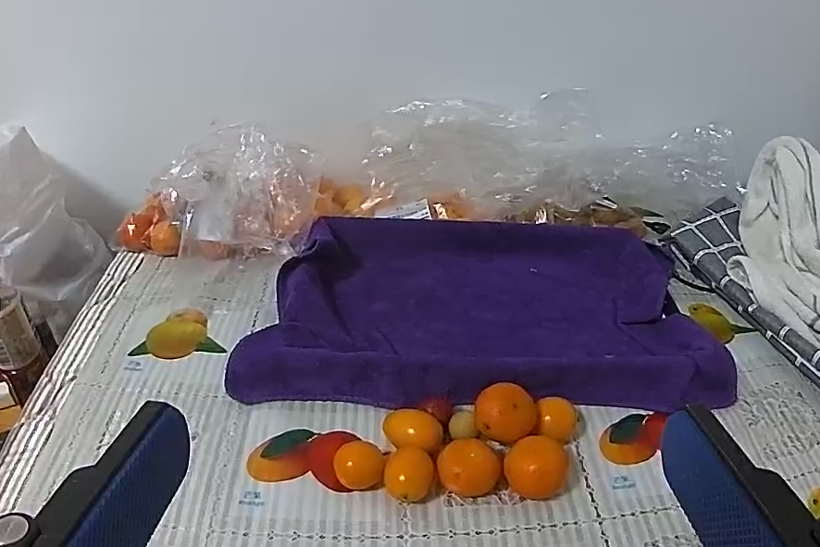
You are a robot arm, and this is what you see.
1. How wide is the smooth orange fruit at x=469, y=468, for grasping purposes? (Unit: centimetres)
Roughly 4.0 centimetres.
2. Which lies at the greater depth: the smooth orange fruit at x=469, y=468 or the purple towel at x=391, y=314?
the purple towel
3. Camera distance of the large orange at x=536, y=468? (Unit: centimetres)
32.7 centimetres, roughly.
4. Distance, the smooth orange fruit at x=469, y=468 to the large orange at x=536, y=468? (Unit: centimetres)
It's about 4.1 centimetres.
